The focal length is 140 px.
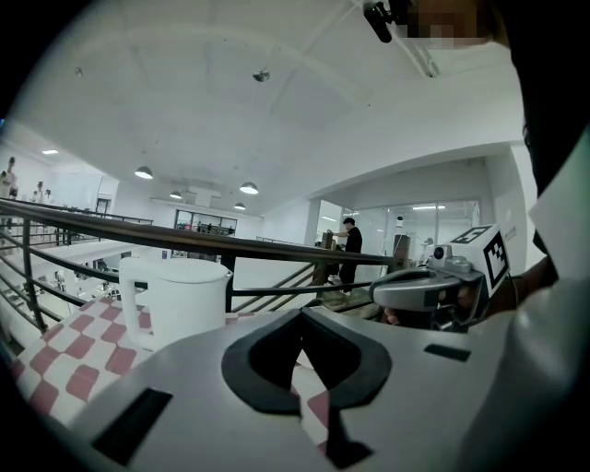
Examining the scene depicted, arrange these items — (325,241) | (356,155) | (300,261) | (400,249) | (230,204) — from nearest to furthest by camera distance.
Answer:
(300,261) → (400,249) → (356,155) → (325,241) → (230,204)

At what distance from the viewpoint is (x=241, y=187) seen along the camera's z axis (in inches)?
140.14

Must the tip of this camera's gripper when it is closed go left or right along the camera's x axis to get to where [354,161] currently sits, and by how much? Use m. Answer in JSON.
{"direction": "right", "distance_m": 0.913}

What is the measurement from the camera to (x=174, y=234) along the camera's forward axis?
42.2 cm

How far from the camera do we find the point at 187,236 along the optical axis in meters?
0.45

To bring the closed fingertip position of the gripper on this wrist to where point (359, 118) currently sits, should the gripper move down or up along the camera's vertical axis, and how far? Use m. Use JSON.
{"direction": "up", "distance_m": 2.158}

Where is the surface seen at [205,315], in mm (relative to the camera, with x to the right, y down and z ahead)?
(-141, 120, 174)

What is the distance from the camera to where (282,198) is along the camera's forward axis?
452.5 centimetres

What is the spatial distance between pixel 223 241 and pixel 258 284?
1783 mm

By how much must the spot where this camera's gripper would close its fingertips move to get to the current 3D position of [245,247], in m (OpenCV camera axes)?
(-0.219, -0.013, 0.442)

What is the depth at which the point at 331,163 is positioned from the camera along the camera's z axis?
97.86 inches

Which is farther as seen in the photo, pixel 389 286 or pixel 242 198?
pixel 242 198

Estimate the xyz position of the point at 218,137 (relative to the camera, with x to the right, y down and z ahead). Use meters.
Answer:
(-2.176, -2.799, 3.083)

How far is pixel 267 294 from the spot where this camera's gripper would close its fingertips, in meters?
0.58

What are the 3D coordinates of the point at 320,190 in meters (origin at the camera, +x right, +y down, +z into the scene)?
(0.491, -0.998, 2.803)

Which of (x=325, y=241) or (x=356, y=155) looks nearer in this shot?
(x=356, y=155)

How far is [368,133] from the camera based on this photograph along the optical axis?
1722 mm

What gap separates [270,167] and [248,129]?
66.68 inches

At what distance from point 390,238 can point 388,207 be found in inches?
31.67

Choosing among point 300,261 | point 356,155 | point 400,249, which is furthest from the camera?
point 356,155

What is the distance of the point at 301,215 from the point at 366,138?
2.52 meters

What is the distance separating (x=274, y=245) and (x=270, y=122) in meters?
3.44

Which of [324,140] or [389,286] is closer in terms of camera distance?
[389,286]

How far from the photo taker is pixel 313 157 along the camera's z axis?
3.07m

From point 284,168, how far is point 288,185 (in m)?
0.78

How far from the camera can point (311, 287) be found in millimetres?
757

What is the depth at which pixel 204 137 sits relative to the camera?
3.01m
